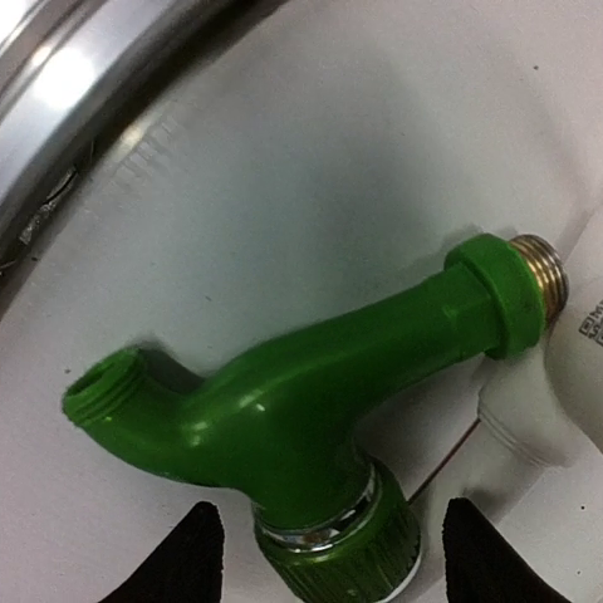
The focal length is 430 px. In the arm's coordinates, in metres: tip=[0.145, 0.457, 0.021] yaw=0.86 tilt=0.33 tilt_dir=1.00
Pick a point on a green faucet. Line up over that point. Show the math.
Green faucet: at (265, 430)
Where the gripper would land: (343, 519)
Offset right in the picture ≈ -0.016 m
Offset up in the picture ≈ 0.034 m
Picture right, in the arm's axes = (cos(yaw), sin(yaw)) = (cos(0.86), sin(0.86)) = (0.652, 0.758)
Picture up, in the arm's axes = (-sin(yaw), cos(yaw)) = (-0.758, 0.652)
Move = offset right × picture right + offset up × picture up = -0.016 × (0.652, 0.758) + 0.034 × (-0.758, 0.652) = (-0.036, 0.010) m
New position = tip + move = (0.145, 0.457) + (-0.036, 0.010) = (0.109, 0.467) m
Distance to move = √((-0.036)² + 0.010²) = 0.037 m
Lined up before the move (within 0.02 m)? 0.037 ≥ 0.02, so no
